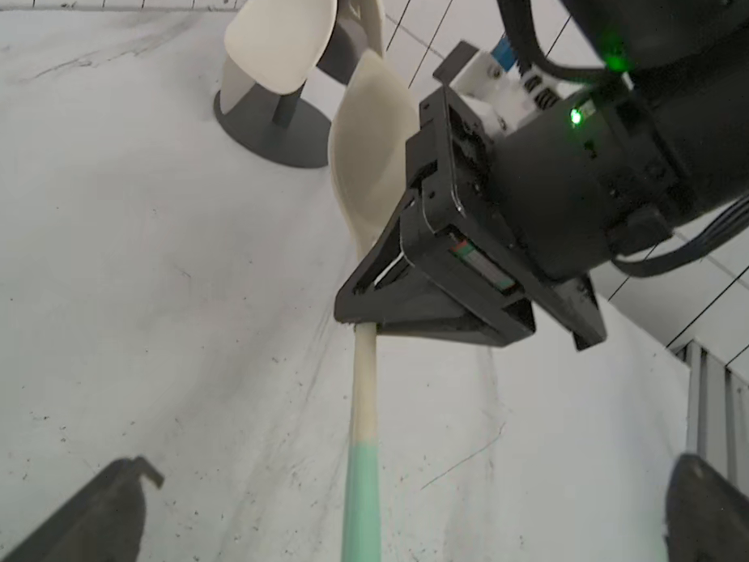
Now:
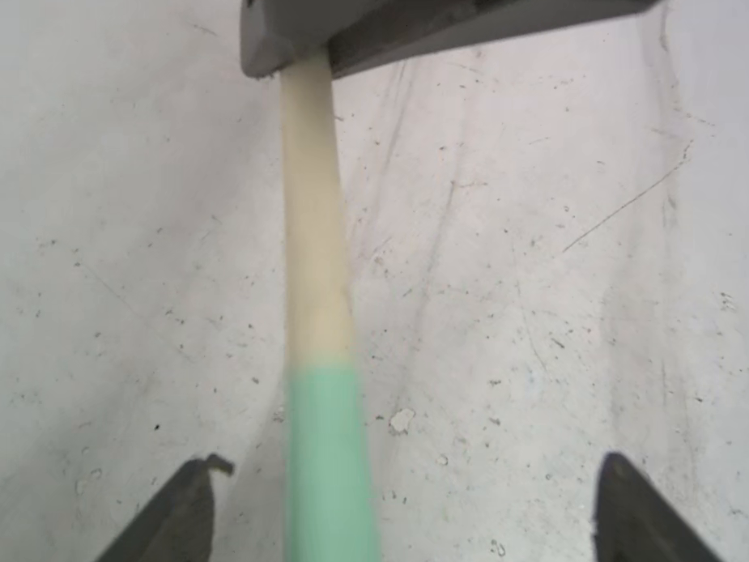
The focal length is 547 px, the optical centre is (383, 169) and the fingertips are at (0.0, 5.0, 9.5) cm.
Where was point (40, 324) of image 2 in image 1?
[27, 485]
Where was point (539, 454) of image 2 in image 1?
out of view
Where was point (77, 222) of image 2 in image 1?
[67, 404]
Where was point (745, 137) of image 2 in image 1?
[536, 426]
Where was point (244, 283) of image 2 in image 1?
[195, 477]
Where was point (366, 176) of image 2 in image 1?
[291, 408]
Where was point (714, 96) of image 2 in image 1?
[518, 395]
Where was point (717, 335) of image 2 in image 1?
out of view
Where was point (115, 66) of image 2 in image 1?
[112, 286]
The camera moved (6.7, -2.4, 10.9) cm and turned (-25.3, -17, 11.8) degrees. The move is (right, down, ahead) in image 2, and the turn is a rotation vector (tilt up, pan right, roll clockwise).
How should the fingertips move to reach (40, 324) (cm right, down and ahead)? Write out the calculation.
Same point in image 1: (27, 485)
Lens distortion: small
Corrected for the turn = (27, 485) rotated by (25.3, 17, -11.8) degrees = (289, 232)
Shift in x = 289 - 40 = 249 px
Pixels from centre = 289 - 383 = -94 px
Depth = (focal length * move right - pixels from centre * move ahead) / shift = (547 * 6.7 - (-94) * 10.9) / 249 = (3664.9 - (-1024.6)) / 249 = 4689.5 / 249 = 18.8 cm
Right of the camera: about -11.8 cm
Down from the camera: about 5.0 cm
Offset = (right, down, depth) - fingertips = (-11.8, 5.0, 18.8) - (0.0, 5.0, 9.5) = (-11.8, 0.0, 9.3) cm
Is that point where the fingertips would close? no
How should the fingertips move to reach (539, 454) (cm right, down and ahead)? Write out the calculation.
Same point in image 1: out of view, so can't triangulate
Estimated depth: about 19.1 cm
Right of the camera: about 5.4 cm
Down from the camera: about 9.3 cm
Offset = (right, down, depth) - fingertips = (5.4, 9.3, 19.1) - (0.0, 5.0, 9.5) = (5.4, 4.3, 9.6) cm
Is that point where the fingertips would close? no
